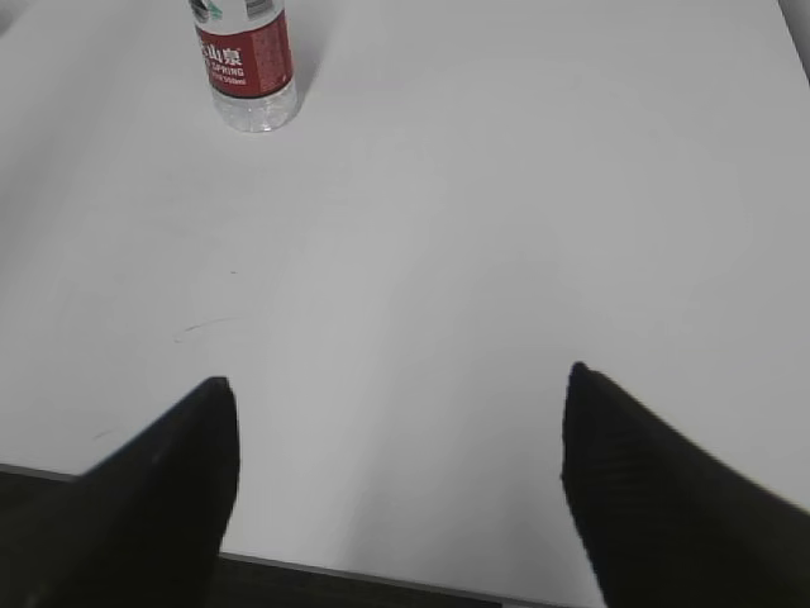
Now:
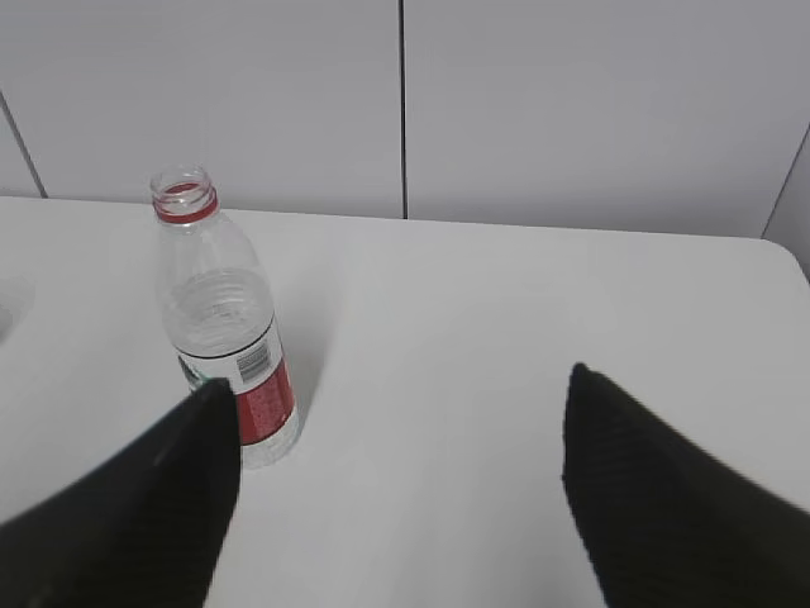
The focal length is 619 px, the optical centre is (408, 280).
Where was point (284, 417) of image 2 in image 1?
[284, 79]
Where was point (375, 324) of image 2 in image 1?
[370, 33]
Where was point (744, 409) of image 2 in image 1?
[707, 113]
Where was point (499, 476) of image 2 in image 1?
[479, 151]
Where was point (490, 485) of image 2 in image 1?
[470, 157]
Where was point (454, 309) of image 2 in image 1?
[448, 25]
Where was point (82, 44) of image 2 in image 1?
out of view
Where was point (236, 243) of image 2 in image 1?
out of view
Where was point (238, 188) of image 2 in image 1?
out of view
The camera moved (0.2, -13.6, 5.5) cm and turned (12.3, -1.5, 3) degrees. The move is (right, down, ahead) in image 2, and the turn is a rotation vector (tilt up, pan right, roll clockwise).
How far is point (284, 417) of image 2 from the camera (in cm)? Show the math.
Same point in image 1: (284, 79)
Lens distortion: small
Without the rotation = (284, 79) rotated by (-12.3, 1.5, -3) degrees = (299, 225)
Disparity in y = 225 − 417 = -192 px
Pixels from centre = 225 − 280 = -55 px
Depth = (focal length × move down − pixels from centre × move ahead) ÷ disparity = (619 × (-13.6) − (-55) × 5.5) ÷ (-192) = (-8418.4 − (-302.5)) ÷ (-192) = -8115.9 ÷ (-192) = 42.3 cm
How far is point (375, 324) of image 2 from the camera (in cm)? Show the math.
Same point in image 1: (370, 33)
Lens distortion: small
Without the rotation = (370, 33) rotated by (-12.3, 1.5, -3) degrees = (379, 179)
Disparity in y = 179 − 324 = -145 px
Pixels from centre = 179 − 280 = -101 px
Depth = (focal length × move down − pixels from centre × move ahead) ÷ disparity = (619 × (-13.6) − (-101) × 5.5) ÷ (-145) = (-8418.4 − (-555.5)) ÷ (-145) = -7862.9 ÷ (-145) = 54.2 cm
